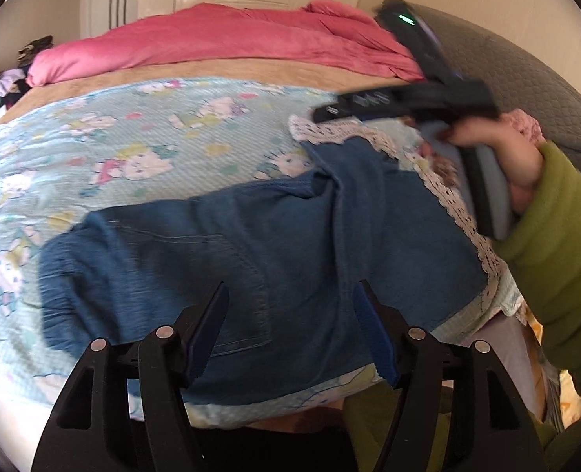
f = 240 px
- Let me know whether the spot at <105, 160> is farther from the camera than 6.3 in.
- yep
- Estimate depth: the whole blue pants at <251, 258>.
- 7.7 in
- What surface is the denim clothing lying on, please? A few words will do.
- A bed with a patterned sheet
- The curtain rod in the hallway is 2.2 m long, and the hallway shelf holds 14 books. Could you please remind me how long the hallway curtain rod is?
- The hallway curtain rod is 2.2 m long.
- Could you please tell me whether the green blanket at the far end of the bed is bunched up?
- The blanket at the far end is bunched up, but it is pink rather than green.
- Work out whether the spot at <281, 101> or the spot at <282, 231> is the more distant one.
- the spot at <281, 101>
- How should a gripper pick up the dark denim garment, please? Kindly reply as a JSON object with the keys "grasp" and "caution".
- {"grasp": "pinch a raised fold of the fabric and lift slowly", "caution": "avoid catching the sheet underneath"}
